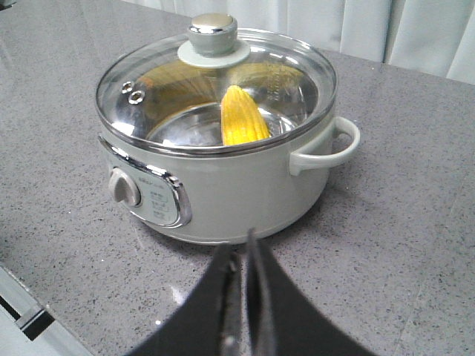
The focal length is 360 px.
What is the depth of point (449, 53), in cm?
60.8
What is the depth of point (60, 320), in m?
0.334
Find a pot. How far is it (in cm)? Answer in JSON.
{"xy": [200, 190], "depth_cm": 30.8}
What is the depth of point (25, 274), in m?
0.371
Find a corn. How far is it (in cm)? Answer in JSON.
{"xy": [243, 124], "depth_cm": 38.8}
